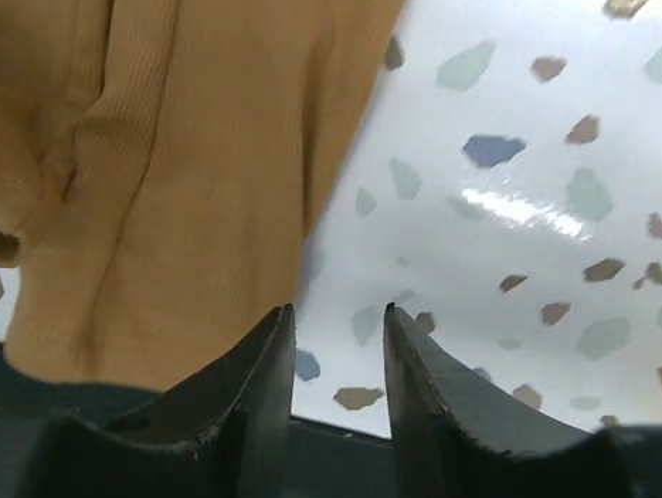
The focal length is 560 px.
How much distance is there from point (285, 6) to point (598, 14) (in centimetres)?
9.7

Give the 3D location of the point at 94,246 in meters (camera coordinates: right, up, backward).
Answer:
(-0.080, 0.001, -0.190)

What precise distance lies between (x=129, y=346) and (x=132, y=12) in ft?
0.38

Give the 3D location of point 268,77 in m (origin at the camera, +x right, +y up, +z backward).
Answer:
(-0.020, 0.054, -0.178)

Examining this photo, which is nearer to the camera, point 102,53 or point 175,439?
point 175,439

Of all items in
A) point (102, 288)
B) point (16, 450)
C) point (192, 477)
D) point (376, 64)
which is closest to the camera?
point (16, 450)

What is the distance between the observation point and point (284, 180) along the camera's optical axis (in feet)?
0.61

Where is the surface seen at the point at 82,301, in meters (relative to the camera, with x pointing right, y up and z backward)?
(-0.086, -0.018, -0.194)

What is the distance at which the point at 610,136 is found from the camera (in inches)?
7.13

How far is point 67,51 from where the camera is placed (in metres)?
0.18

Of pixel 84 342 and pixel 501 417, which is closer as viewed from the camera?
pixel 501 417

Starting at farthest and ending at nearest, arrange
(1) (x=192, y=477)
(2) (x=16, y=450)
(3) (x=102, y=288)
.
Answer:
(3) (x=102, y=288) → (1) (x=192, y=477) → (2) (x=16, y=450)

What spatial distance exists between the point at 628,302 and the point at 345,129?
121 mm

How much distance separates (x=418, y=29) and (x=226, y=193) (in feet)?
0.27

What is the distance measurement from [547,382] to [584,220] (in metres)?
0.07

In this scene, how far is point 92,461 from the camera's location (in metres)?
0.04

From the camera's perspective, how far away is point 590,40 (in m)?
0.17

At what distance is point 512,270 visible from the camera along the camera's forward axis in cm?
20.0

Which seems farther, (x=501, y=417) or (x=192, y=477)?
(x=501, y=417)

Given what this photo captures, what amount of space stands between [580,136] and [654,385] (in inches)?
4.10

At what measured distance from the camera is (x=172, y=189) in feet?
0.62

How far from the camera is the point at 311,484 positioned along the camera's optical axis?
0.24m

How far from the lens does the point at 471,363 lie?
0.703 ft
